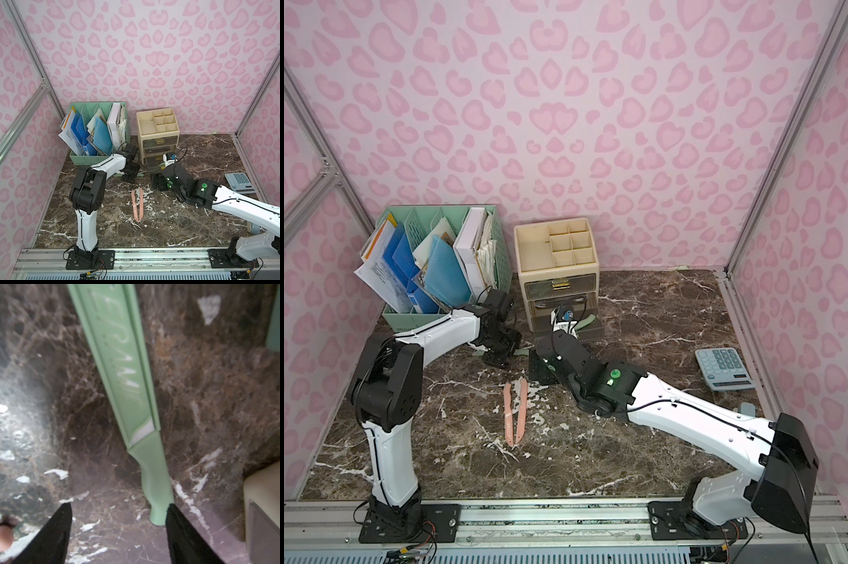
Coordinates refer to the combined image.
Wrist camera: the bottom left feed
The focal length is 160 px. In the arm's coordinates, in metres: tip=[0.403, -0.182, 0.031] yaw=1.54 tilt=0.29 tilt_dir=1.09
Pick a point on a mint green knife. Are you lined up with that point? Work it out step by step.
Mint green knife: at (125, 380)
Spot straight below the gripper: (113, 491)
Offset right in the picture ≈ 0.007 m
Offset up in the picture ≈ 0.072 m
Picture right, in the arm's axes = (cos(yaw), sin(yaw)) = (cos(1.54), sin(1.54)) = (0.031, 1.000)
Picture up, in the arm's axes = (-sin(yaw), cos(yaw)) = (-1.000, 0.031)
Move = offset right × picture right + offset up × picture up = 0.007 × (0.031, 1.000) + 0.072 × (-1.000, 0.031) = (-0.072, 0.009) m
Target = tip + move = (0.403, -0.182) + (-0.072, 0.009) = (0.331, -0.173) m
Distance to move = √((-0.072)² + 0.009²) = 0.073 m
Lined up (within 0.02 m)? 0.073 ≥ 0.02, so no
